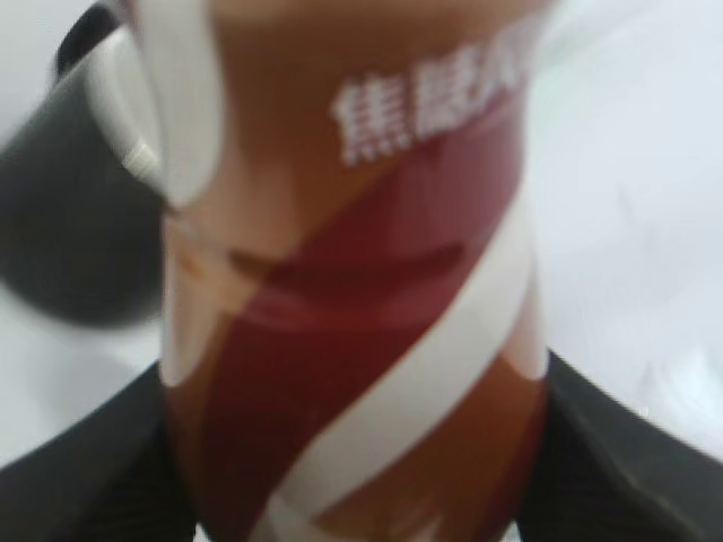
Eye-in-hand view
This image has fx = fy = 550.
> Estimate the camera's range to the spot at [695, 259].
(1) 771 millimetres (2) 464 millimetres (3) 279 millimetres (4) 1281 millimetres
(3)
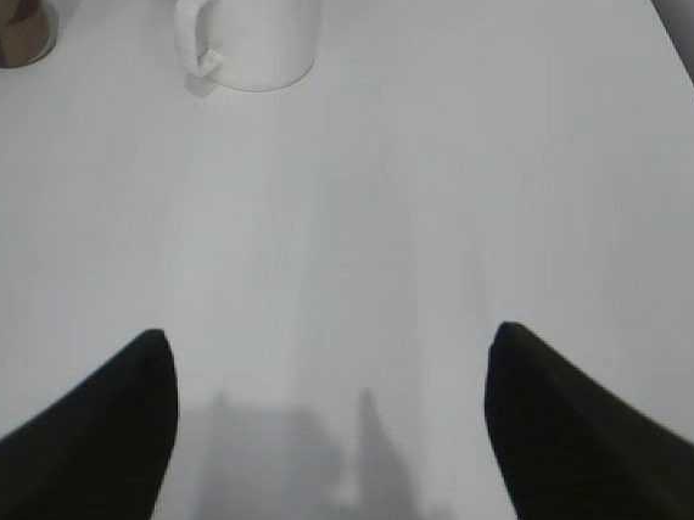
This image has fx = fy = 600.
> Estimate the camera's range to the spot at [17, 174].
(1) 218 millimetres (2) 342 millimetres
(2)
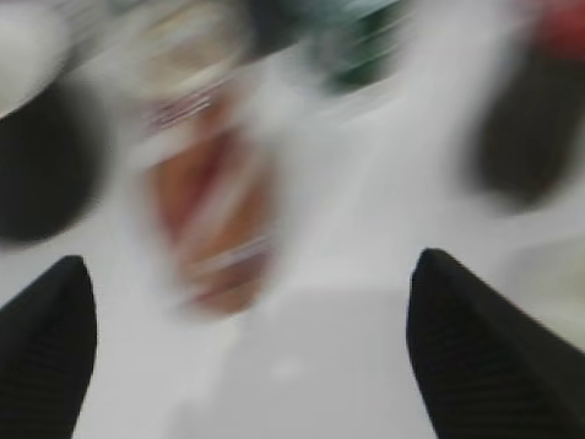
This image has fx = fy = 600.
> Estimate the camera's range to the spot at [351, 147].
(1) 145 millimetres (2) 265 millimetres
(2)
